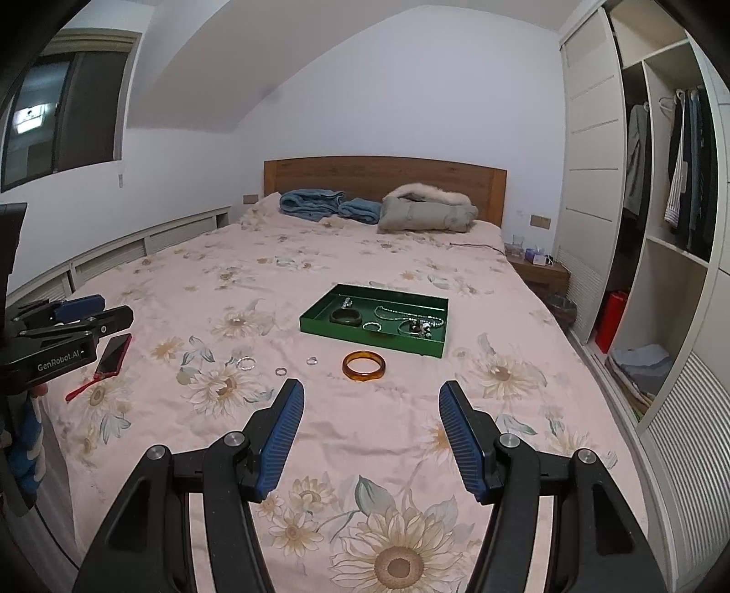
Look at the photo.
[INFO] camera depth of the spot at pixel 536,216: 176.4 cm.
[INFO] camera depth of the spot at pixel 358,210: 168.6 cm.
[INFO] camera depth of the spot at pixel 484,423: 8.5 cm.
